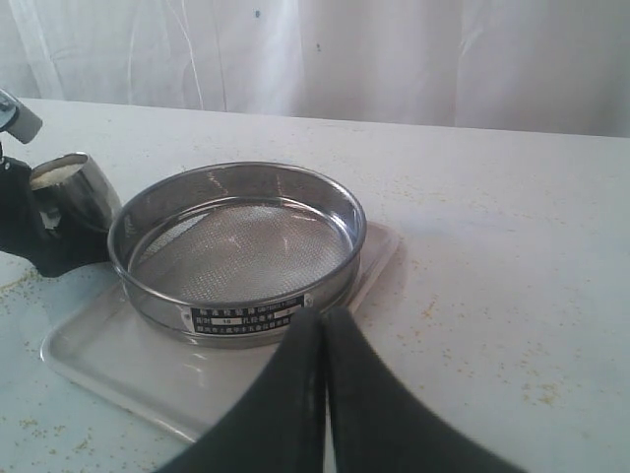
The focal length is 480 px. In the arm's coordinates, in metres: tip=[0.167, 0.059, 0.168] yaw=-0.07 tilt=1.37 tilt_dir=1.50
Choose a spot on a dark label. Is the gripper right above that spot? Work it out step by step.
Dark label: at (245, 317)
Spot straight below the gripper: below the image
Error right in the image ≈ -0.046 m
Error up in the image ≈ 0.153 m
Image right, in the arm's axes = (cos(yaw), sin(yaw)) = (cos(-0.07), sin(-0.07)) = (0.998, -0.070)
Image up, in the arm's axes = (-sin(yaw), cos(yaw)) = (0.070, 0.998)
Move = error right · image right + error up · image up = -0.046 · (0.998, -0.070) + 0.153 · (0.070, 0.998) = (-0.035, 0.156) m
Goal = tip + move = (0.167, 0.059) + (-0.035, 0.156) = (0.132, 0.215) m
Distance to move = √((-0.035)² + 0.156²) = 0.160 m
Lined up (within 0.02 m)? 0.160 ≥ 0.02, so no
